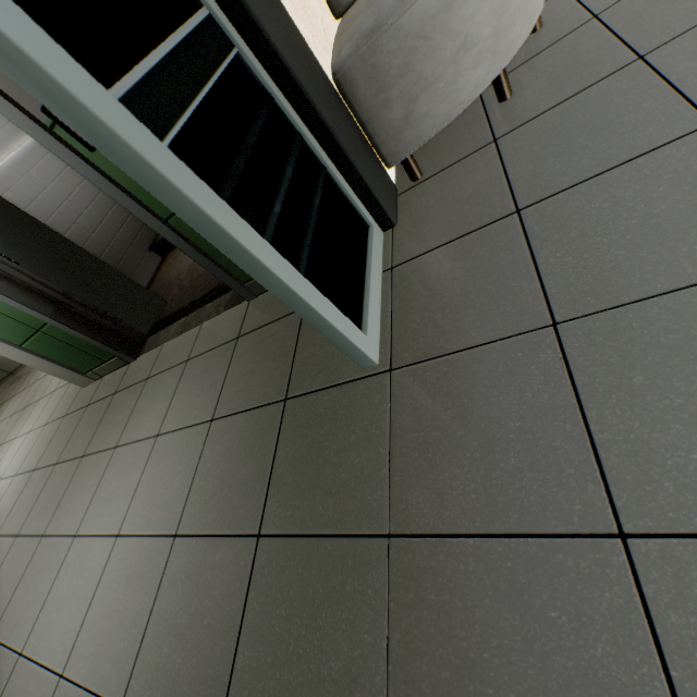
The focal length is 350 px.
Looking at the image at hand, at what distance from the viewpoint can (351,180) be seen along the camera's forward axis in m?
1.44

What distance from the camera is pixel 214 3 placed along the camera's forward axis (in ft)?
3.34

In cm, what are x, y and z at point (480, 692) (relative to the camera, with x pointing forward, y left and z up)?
(65, -25, -64)

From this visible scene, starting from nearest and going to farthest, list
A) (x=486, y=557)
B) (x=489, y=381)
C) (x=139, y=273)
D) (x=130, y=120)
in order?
1. (x=130, y=120)
2. (x=486, y=557)
3. (x=489, y=381)
4. (x=139, y=273)

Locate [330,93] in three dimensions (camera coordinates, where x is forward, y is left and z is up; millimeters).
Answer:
(1373, 71, 1006)

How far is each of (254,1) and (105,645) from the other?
7.56 feet

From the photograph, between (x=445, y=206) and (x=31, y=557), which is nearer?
(x=445, y=206)

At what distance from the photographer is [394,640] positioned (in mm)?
778

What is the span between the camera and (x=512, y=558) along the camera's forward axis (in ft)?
2.39

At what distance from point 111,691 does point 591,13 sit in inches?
129

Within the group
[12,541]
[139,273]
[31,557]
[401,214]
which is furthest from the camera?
[139,273]

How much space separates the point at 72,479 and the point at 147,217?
75.2 inches

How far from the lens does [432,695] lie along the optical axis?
0.69 m

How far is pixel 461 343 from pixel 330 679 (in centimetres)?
92

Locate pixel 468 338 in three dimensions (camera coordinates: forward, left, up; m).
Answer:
(1.06, -0.37, 0.03)

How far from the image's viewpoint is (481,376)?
98cm

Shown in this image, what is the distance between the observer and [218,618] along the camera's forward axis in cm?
109

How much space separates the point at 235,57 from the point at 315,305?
825 millimetres

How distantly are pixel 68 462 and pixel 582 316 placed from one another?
332 cm

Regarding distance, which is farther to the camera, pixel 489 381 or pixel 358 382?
pixel 358 382

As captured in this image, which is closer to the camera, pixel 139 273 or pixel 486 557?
pixel 486 557

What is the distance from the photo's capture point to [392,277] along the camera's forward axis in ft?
4.70

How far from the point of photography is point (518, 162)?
1.33 metres
